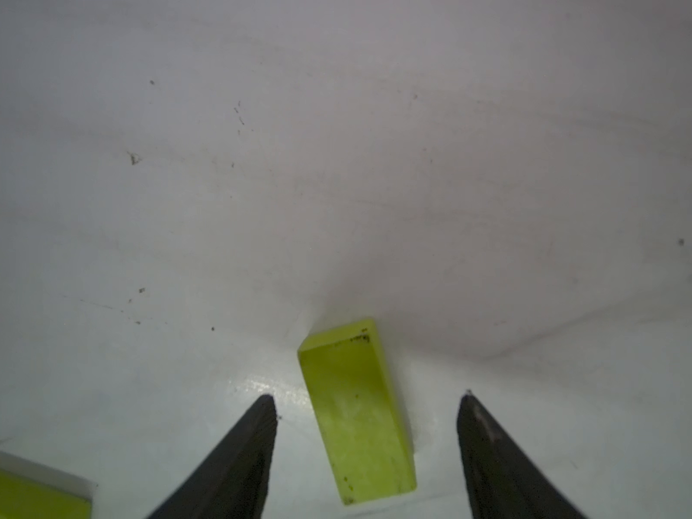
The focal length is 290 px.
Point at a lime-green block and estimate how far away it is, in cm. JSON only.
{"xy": [339, 354], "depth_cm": 10.1}
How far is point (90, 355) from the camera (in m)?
0.129
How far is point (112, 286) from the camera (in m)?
0.125
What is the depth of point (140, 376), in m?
0.129
